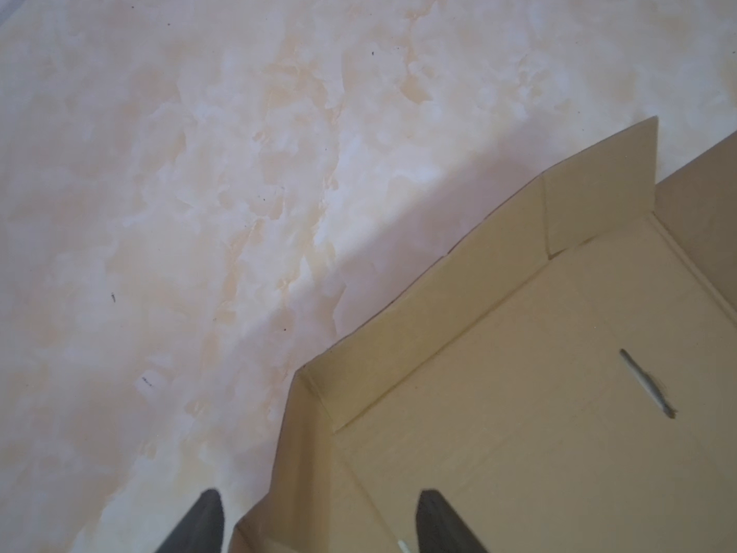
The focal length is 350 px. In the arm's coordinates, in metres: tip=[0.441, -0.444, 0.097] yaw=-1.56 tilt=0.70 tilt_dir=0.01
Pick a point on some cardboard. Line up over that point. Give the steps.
Cardboard: pixel (480, 396)
Where the gripper would land: (316, 460)
Offset right in the picture ~ 0.086 m
Offset up in the picture ~ 0.029 m
Picture right, in the arm's axes = (cos(yaw), sin(yaw)) = (cos(-1.56), sin(-1.56)) = (0.011, -1.000)
Picture up, in the arm's axes = (-sin(yaw), cos(yaw)) = (1.000, 0.011)
Move = offset right * picture right + offset up * picture up = 0.086 * (0.011, -1.000) + 0.029 * (1.000, 0.011) = (0.030, -0.086) m
New position = tip + move = (0.441, -0.444) + (0.030, -0.086) = (0.471, -0.530) m
Length of the move = sqrt(0.030**2 + (-0.086)**2) = 0.091 m
Lined up before moving (within 0.02 m)? 0.091 >= 0.02, so no
